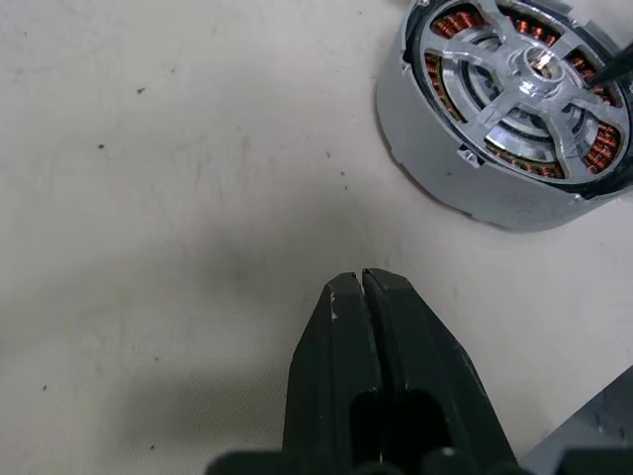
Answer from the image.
camera-to-spot at (x=345, y=124) distance ... 13.7 cm
camera depth of the round silvery motor housing at (x=450, y=184) ... 12.8 cm
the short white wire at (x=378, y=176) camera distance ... not in this picture
